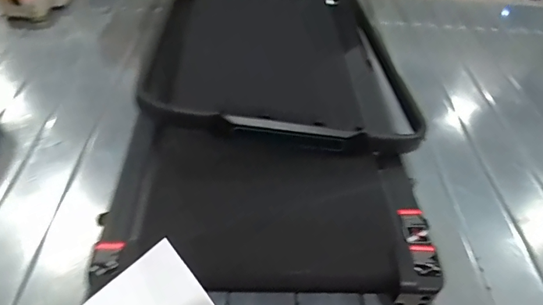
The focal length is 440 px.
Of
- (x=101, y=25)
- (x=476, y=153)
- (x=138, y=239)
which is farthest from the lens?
(x=101, y=25)

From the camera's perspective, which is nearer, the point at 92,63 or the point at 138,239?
the point at 138,239

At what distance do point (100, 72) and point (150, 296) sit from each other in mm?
983

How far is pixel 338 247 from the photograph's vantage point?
62.5 cm

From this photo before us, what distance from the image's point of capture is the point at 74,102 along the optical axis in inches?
39.67

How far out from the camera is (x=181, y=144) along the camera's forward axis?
2.336 feet

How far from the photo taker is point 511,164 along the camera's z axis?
904 mm

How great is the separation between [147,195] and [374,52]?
785 millimetres

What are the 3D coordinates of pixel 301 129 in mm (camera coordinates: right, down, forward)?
(52, -40, 755)

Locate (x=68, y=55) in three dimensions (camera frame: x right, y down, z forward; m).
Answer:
(-0.550, -0.263, 1.193)

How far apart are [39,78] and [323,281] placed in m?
0.879

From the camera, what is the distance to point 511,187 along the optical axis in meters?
0.867

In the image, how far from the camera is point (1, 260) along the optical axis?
0.689 metres

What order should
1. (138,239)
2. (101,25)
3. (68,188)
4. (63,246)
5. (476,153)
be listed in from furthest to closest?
1. (101,25)
2. (476,153)
3. (68,188)
4. (63,246)
5. (138,239)

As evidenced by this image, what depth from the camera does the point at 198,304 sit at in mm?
304

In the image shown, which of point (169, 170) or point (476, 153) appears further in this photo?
point (476, 153)

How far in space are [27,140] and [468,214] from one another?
2.909 ft

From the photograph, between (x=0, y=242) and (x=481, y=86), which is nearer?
(x=0, y=242)

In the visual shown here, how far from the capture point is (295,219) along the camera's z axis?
0.658 meters

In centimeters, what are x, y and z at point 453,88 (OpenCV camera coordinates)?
(52.1, -18.4, 125.2)

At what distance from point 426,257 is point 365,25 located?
864 mm

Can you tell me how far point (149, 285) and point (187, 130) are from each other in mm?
465

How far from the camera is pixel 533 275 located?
0.708 meters
